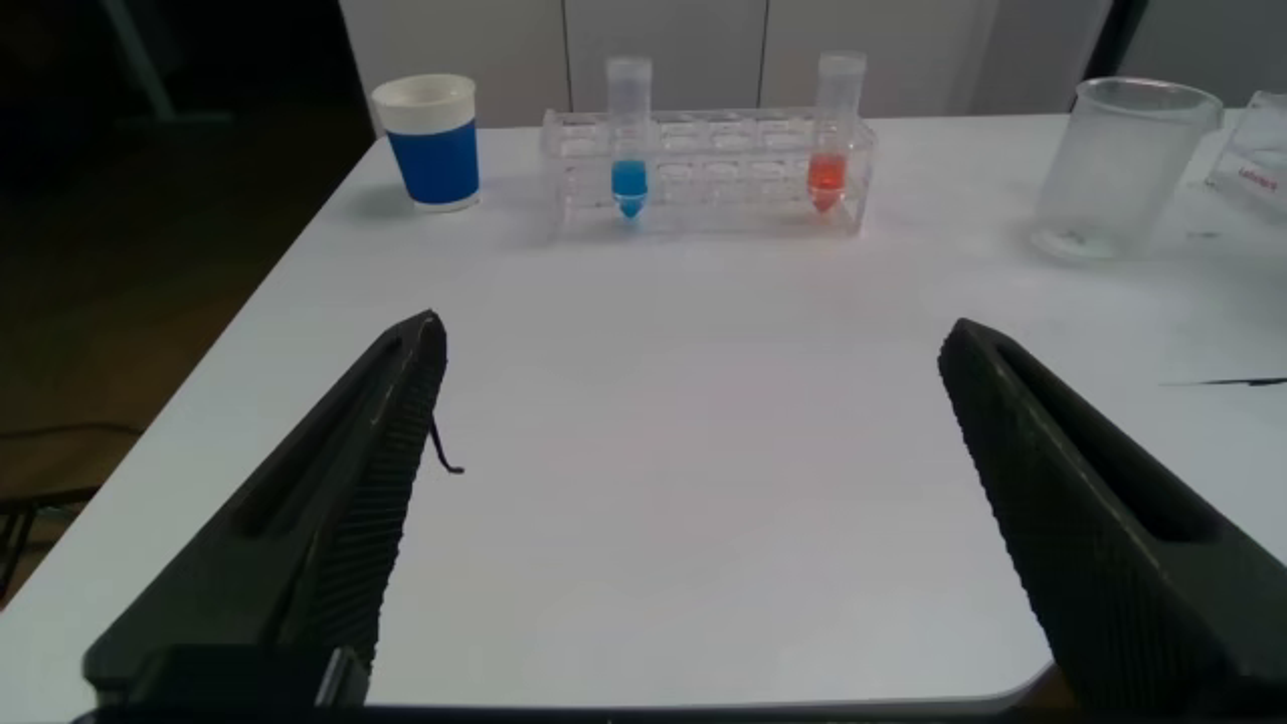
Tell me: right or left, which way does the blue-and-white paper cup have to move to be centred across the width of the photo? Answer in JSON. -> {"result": "right"}
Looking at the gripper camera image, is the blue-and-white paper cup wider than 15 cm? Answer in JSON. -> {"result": false}
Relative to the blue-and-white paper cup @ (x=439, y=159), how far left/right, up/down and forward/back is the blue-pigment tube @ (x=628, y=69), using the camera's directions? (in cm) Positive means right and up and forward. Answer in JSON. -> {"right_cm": 14.7, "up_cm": 4.7, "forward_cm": -5.2}
